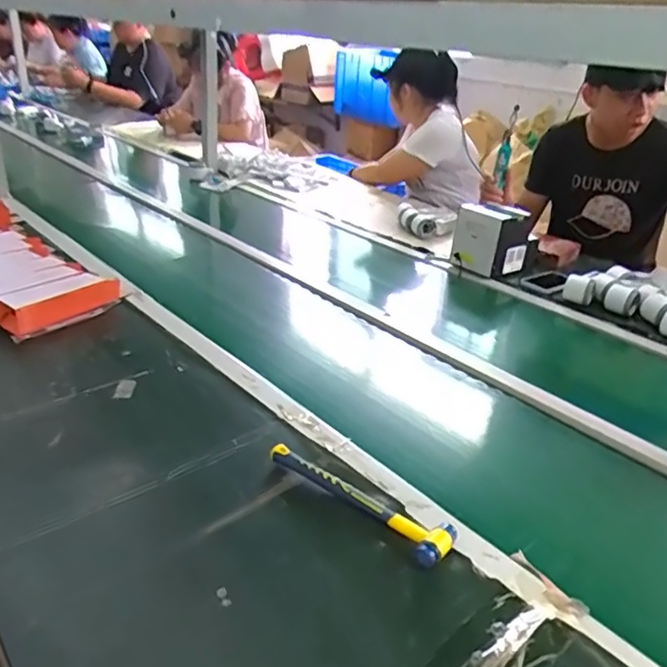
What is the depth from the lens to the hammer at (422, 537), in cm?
69.8
